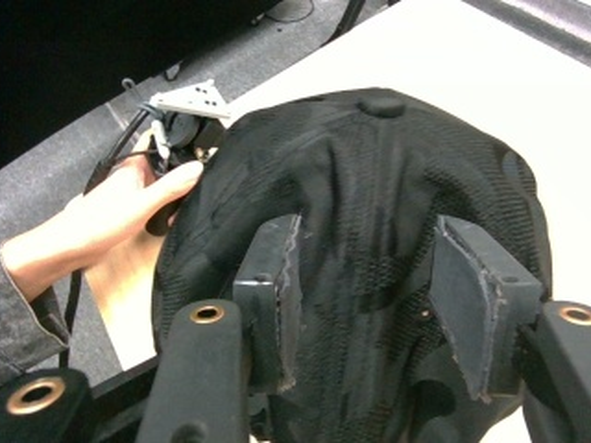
How far is the point at <523, 65> from me, looking through this camera? Measure in mm. Digits only.

468

I want to know how far the cap @ <375, 185> is from the camera. Measure in mm. Digits only.

117

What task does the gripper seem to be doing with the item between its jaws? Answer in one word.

Grasping

Of the point at <150, 146> and the point at <359, 359>, which one is farther from the camera?

point at <150, 146>

Give the 3D distance separating the point at <553, 144> and the point at <473, 143>. Measure in mm. Digits only.

344

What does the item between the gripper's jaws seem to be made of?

Mesh fabric

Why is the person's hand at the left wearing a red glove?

The hand at the left is bare, not wearing a red glove.

